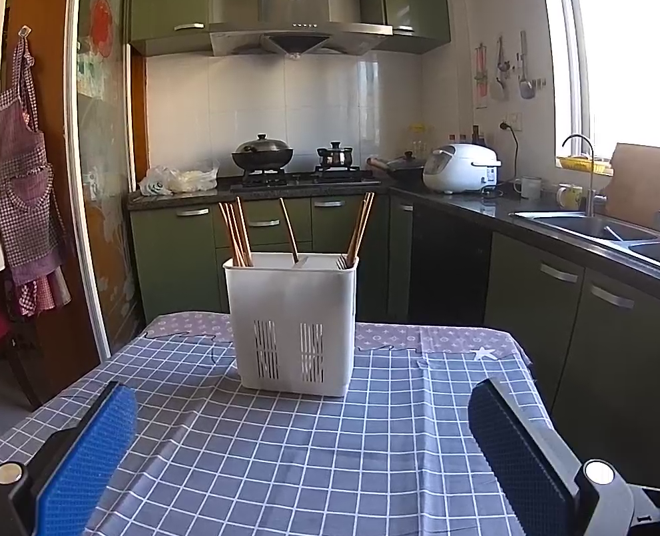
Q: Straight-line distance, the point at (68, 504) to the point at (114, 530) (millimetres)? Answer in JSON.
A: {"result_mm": 278}
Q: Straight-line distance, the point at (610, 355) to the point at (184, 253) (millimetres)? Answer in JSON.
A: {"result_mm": 1762}
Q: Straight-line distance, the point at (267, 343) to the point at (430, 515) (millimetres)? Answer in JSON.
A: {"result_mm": 257}
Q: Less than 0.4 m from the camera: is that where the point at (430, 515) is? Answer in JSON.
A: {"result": true}
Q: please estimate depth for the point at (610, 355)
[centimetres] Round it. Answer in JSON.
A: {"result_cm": 72}
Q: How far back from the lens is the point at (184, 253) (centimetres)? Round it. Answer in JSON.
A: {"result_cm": 188}
